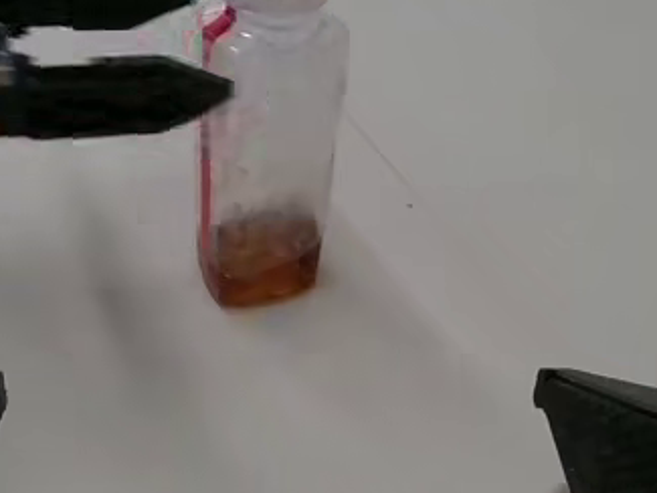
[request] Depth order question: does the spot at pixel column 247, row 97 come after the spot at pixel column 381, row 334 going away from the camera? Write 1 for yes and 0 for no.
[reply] 0
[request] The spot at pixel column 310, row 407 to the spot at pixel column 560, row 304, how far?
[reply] 5.4 inches.
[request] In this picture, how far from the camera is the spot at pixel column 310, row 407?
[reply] 12.9 inches.
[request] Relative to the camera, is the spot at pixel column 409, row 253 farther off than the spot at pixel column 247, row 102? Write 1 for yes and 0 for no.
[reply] 1
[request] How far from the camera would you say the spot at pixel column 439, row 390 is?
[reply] 13.5 inches.
